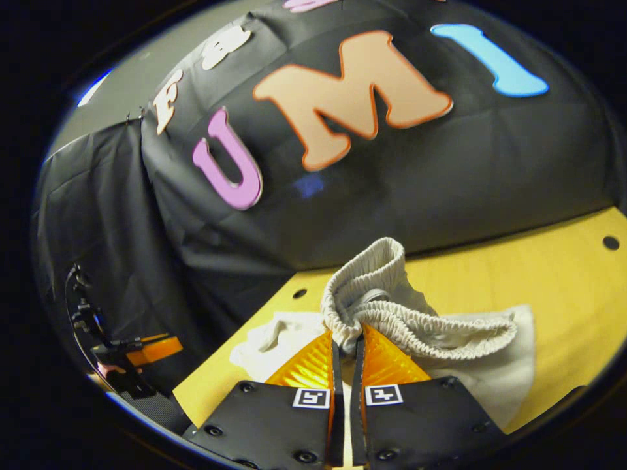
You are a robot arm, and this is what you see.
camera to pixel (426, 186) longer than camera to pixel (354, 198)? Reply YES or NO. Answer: NO.
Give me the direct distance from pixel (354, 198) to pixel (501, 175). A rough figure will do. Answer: 36 cm.
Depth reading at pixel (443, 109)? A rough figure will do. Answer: 29 cm.
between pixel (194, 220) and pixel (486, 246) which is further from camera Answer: Pixel (194, 220).
